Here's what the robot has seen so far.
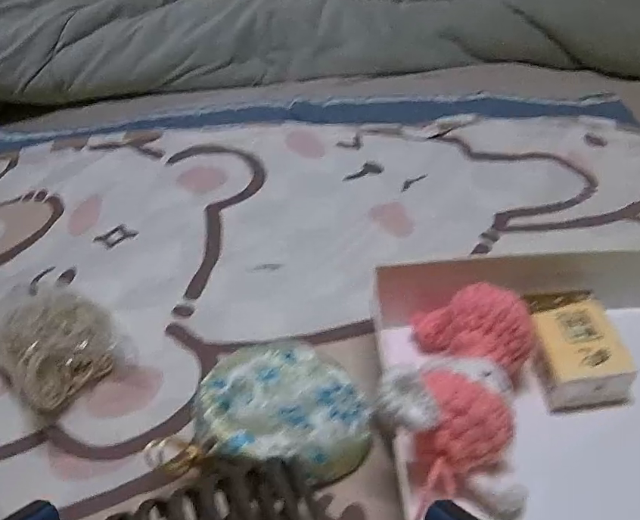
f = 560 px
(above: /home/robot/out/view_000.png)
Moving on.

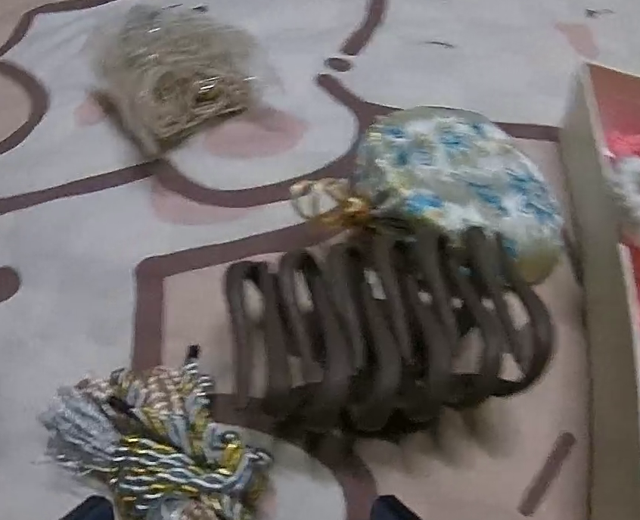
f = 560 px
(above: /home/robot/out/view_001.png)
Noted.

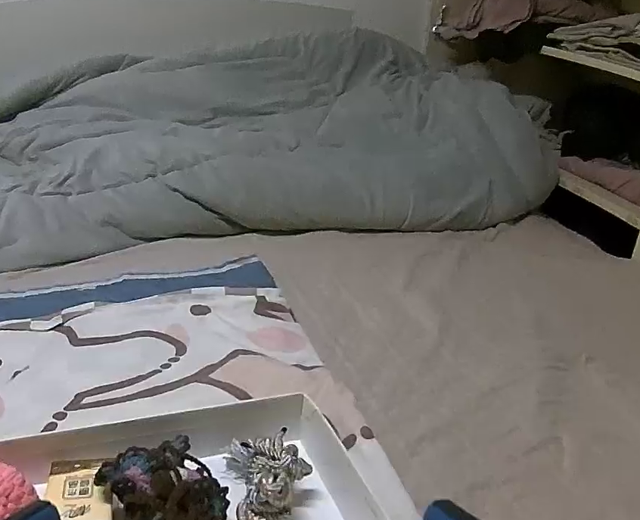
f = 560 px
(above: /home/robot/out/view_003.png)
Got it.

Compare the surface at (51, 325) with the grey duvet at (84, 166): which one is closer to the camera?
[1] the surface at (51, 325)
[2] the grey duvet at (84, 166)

1

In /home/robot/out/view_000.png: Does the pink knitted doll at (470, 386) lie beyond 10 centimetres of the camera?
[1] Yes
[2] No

1

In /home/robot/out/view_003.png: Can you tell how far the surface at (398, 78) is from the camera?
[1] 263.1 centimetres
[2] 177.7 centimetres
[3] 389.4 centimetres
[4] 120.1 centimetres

4

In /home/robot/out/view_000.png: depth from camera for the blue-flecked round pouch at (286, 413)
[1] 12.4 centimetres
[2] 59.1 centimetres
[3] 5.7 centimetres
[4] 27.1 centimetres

4

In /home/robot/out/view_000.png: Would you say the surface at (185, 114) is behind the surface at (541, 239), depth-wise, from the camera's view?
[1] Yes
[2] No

1

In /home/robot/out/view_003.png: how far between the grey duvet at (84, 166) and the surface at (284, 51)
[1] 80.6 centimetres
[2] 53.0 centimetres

2

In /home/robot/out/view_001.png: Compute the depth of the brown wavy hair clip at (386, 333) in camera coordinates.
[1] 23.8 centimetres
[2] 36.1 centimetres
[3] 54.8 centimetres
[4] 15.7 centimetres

4

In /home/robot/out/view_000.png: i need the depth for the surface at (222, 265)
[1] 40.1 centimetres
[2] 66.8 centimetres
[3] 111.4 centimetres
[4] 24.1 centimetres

1

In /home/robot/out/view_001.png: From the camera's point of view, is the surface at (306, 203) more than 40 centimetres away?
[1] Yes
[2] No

2

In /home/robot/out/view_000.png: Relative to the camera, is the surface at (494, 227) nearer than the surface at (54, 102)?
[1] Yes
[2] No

1

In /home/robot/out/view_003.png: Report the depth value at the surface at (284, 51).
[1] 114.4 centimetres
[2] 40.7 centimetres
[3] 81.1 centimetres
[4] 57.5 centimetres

1

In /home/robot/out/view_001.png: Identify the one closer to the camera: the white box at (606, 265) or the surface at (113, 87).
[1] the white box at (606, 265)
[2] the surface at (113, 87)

1

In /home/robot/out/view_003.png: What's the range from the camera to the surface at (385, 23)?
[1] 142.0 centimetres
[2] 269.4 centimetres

1

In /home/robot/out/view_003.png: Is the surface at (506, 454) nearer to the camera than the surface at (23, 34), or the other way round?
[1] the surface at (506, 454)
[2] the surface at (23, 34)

1

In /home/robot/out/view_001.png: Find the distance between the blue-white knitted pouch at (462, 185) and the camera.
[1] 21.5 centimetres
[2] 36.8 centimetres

1

